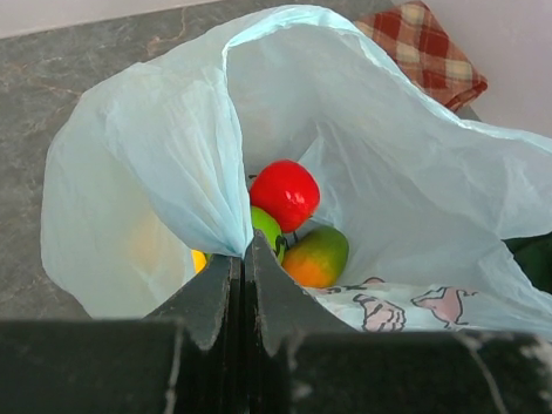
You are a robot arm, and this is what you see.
How far does the camera sit from the surface at (444, 73)?
=> The camera is 76.0 cm from the surface at (444, 73).
Depth reading at the surface at (483, 113)?
=> Somewhere near 83.6 cm.
How much distance separates the camera from the surface at (210, 324)?
=> That's 7.8 cm.
Is it the surface at (120, 34) or the surface at (272, 237) that's farther from the camera?
=> The surface at (120, 34), I'd say.
